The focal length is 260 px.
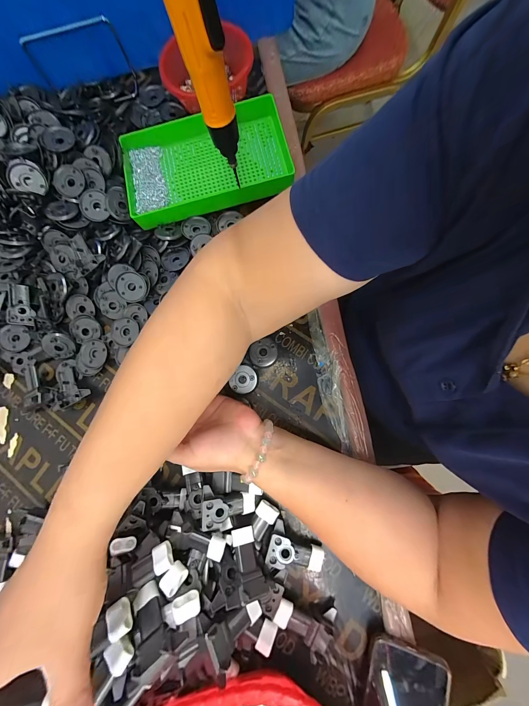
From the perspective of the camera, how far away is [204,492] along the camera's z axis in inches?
12.20

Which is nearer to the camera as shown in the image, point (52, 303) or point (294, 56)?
point (52, 303)

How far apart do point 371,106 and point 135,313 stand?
101.9 cm

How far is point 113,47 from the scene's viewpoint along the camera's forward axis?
0.437m

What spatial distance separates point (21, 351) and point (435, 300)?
53.7cm

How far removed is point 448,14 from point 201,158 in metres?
0.868

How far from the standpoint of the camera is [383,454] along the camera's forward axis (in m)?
0.450

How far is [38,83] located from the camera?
1.606 feet

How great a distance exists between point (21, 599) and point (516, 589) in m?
0.352

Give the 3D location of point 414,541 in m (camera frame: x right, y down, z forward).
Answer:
(0.144, 0.181, 0.254)

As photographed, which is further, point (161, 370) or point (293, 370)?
point (293, 370)

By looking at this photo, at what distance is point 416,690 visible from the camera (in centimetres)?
27.2

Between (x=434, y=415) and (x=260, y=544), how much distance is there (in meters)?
0.244

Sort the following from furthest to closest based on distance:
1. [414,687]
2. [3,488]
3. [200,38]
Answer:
[3,488] > [414,687] > [200,38]

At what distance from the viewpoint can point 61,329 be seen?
40.5 cm

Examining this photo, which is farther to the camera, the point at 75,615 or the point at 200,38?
the point at 200,38

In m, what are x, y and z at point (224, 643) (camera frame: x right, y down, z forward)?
(-0.039, 0.283, 0.258)

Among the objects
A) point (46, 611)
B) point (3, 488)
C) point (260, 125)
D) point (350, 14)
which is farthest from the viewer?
point (350, 14)

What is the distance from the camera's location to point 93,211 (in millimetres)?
388

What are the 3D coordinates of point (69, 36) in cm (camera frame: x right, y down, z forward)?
(-30.3, -49.0, 41.1)

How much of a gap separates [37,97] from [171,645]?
780 mm

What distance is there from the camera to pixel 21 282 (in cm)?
38.9

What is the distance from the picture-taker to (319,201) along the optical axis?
0.641 feet
